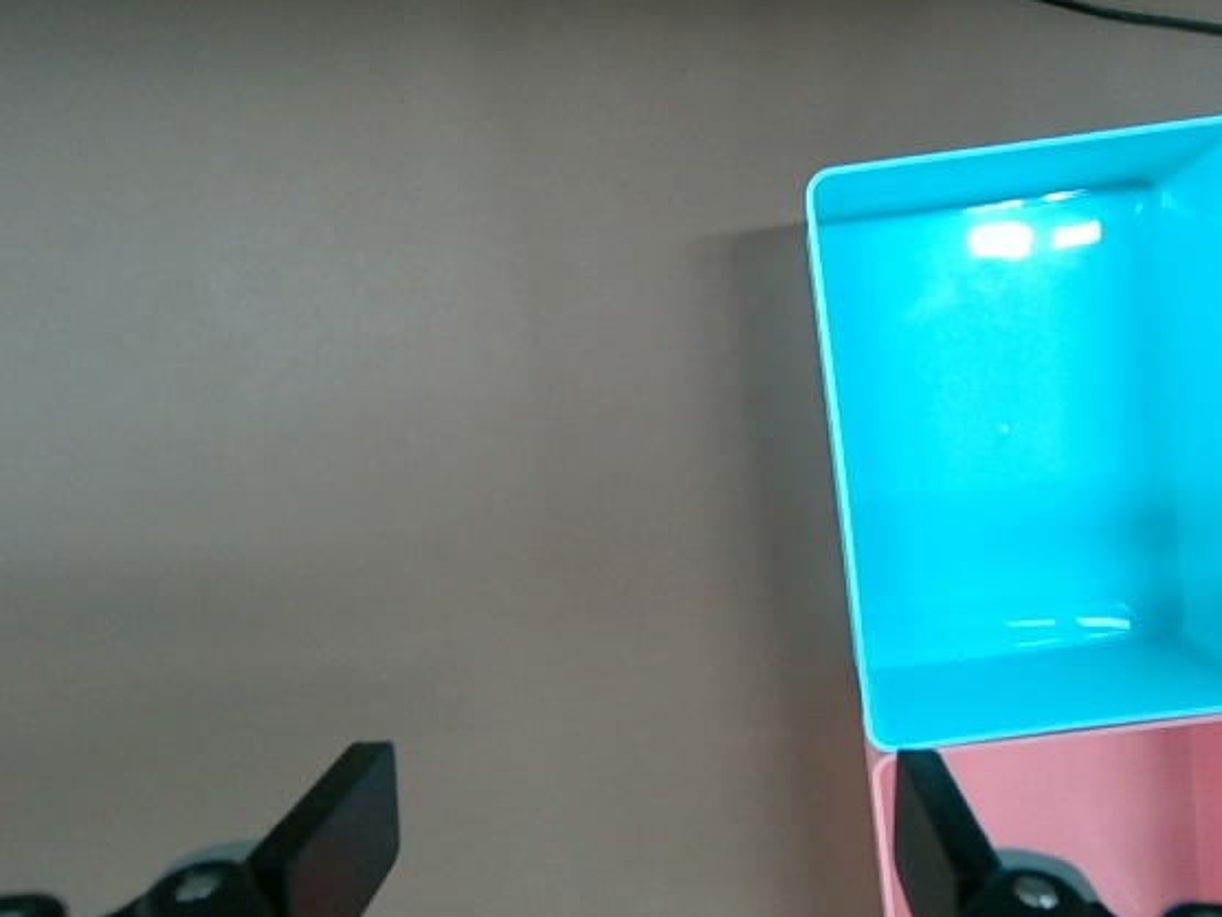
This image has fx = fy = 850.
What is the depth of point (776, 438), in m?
0.553
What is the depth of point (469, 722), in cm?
57.6
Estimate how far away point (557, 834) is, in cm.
58.3
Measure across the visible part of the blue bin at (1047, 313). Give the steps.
Physical size ≈ 32.1 cm
Opposite edges: (1032, 142), (1098, 723)
Apparent size = √((1098 − 1032)² + (723 − 142)²) = 585 px
